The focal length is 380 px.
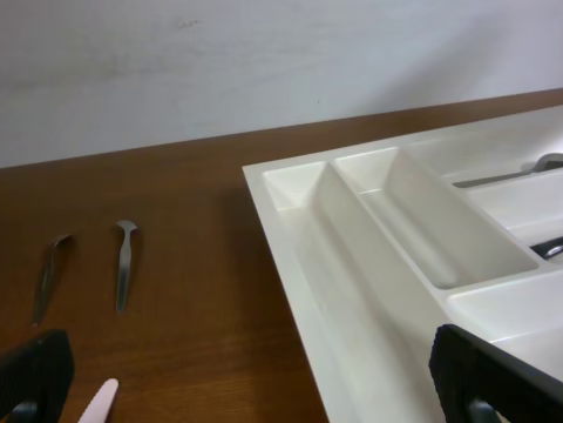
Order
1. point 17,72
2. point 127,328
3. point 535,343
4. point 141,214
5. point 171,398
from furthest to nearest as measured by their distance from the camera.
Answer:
point 17,72 > point 141,214 > point 127,328 > point 535,343 > point 171,398

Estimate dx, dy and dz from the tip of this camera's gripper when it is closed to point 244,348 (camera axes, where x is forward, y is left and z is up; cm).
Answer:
(18.8, 2.0, -6.8)

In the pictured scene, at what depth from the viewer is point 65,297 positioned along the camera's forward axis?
33.5cm

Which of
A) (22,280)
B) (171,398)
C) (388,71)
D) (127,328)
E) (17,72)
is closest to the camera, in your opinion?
(171,398)

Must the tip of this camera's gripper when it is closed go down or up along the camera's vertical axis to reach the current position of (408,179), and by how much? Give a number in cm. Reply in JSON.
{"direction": "up", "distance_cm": 6.8}

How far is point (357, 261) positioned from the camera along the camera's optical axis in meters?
0.350

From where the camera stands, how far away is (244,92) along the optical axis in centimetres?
57.1

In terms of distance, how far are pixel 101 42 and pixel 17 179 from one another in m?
0.236

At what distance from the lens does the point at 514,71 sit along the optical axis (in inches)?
24.54

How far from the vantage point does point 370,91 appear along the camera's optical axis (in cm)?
60.5

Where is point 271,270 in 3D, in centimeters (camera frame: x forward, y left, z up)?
(34.8, 1.0, -5.4)

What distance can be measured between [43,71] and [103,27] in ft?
0.349

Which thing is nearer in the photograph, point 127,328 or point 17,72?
point 127,328

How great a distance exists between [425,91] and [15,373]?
656 millimetres

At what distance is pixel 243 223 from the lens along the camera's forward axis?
16.08 inches

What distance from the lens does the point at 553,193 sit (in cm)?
36.0

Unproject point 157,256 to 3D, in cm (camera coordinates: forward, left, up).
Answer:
(37.3, 12.4, -4.5)

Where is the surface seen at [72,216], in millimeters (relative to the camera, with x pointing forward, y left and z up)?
(442, 253, -6)

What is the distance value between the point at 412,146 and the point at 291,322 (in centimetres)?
23.7

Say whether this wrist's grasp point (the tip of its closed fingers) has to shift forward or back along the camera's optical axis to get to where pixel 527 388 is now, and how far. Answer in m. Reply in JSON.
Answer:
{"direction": "back", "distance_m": 0.028}

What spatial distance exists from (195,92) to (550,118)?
0.448 metres

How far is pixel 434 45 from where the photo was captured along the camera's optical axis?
0.582m

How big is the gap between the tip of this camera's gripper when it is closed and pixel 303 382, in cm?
18.5

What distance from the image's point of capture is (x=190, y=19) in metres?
0.504

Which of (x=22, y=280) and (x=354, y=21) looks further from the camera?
(x=354, y=21)

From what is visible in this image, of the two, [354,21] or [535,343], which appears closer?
[535,343]

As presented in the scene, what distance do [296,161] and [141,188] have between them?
0.215m
